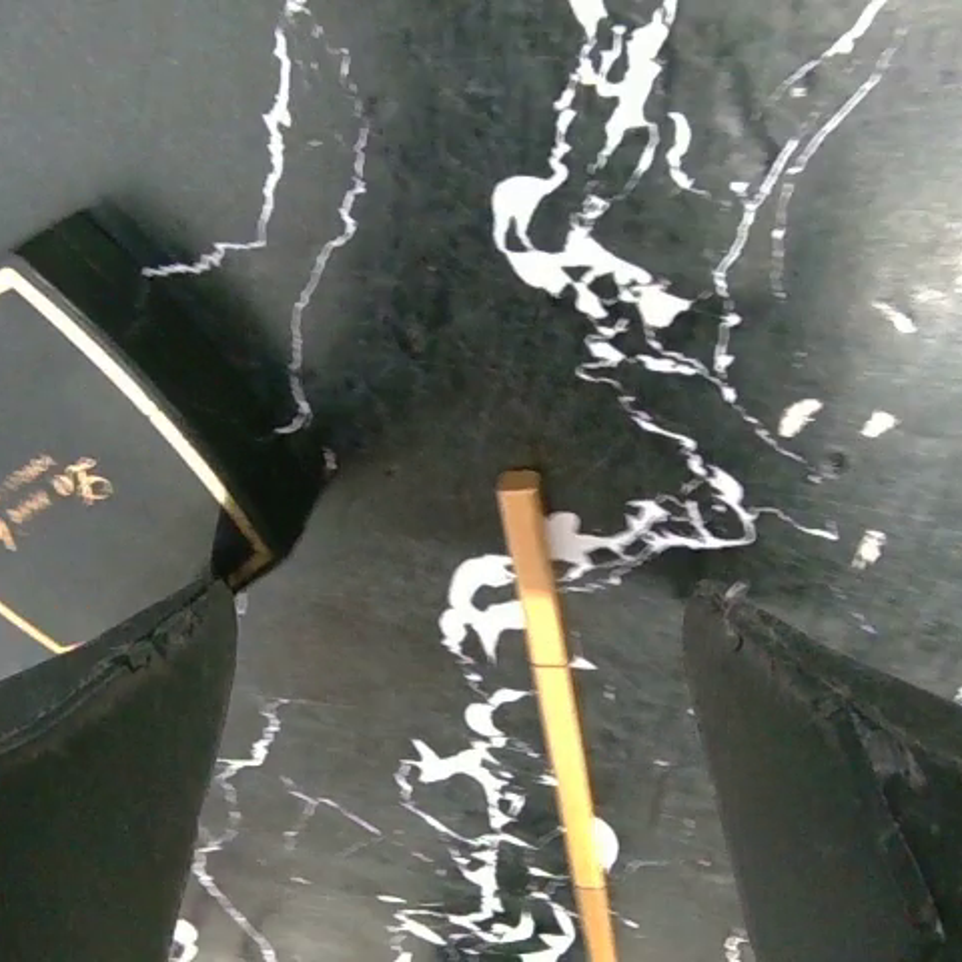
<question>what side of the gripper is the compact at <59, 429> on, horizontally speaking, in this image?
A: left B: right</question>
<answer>A: left</answer>
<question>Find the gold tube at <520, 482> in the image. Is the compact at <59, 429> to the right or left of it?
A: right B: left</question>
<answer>B: left</answer>
